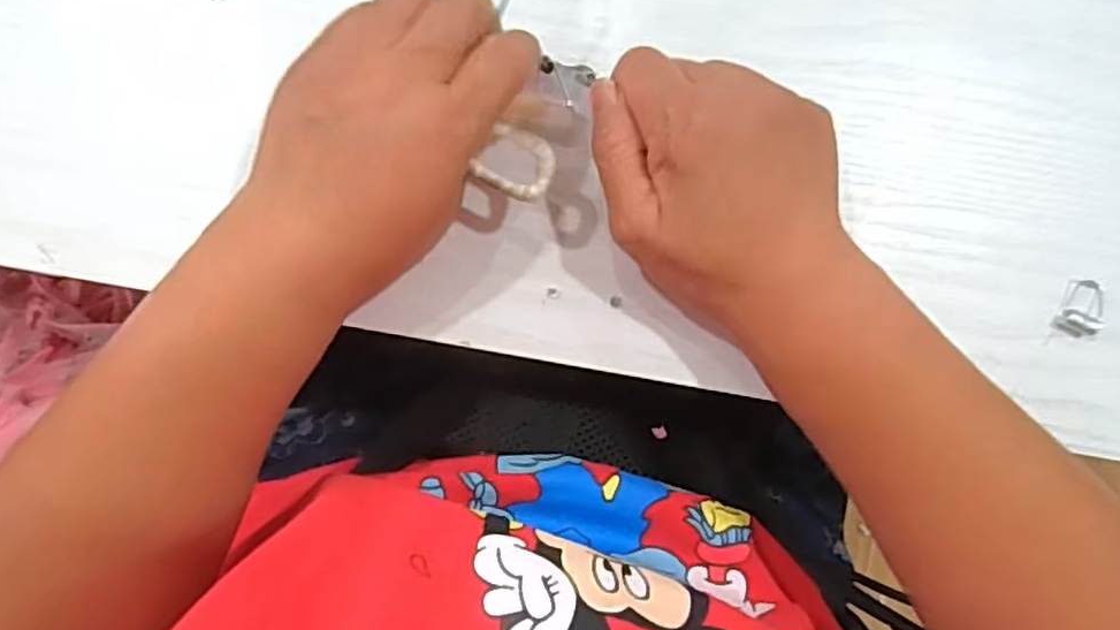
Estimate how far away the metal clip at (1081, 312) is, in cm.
32.7
